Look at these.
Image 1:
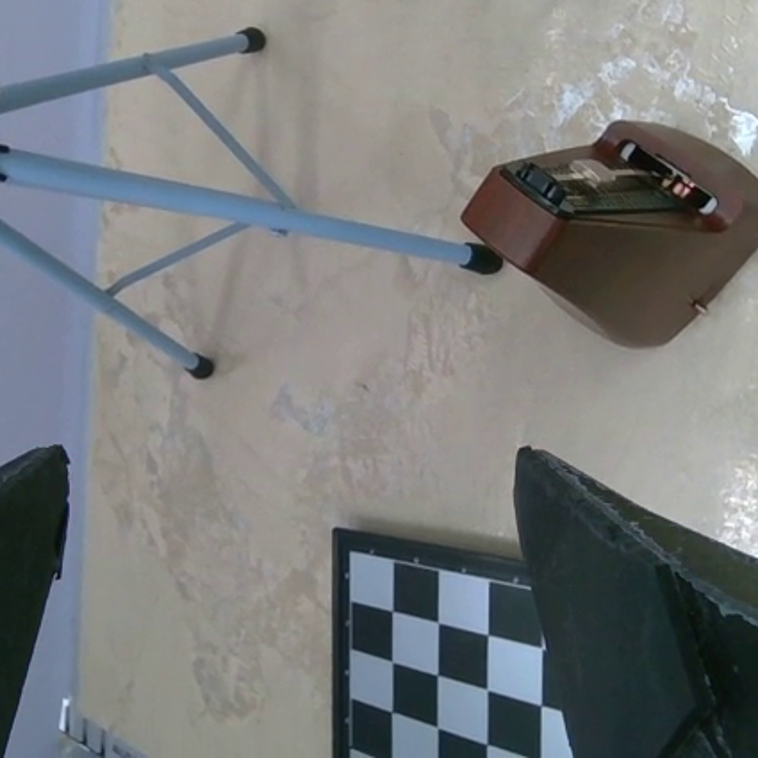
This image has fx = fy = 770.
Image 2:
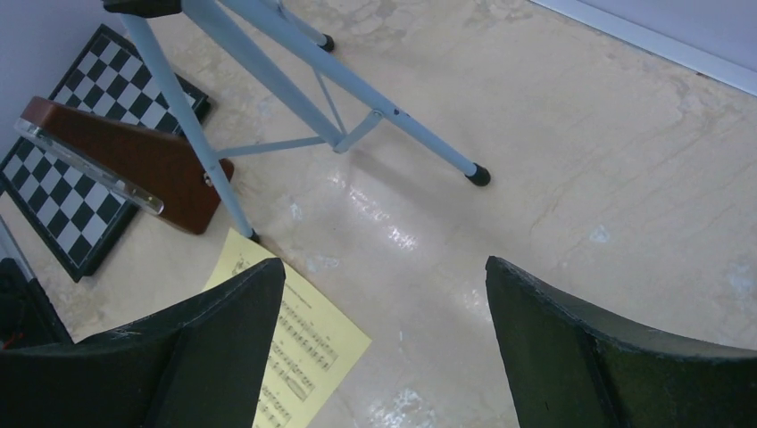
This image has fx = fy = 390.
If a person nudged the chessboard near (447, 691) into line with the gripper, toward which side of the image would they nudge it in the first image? Left
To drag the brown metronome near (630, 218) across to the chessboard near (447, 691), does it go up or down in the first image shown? Down
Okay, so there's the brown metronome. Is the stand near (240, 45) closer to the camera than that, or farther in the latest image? Closer
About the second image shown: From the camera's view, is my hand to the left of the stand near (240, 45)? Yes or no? No
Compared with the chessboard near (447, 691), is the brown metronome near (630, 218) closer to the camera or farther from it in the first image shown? Closer
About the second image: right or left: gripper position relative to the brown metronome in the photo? Right
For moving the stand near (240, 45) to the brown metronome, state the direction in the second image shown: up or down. Down
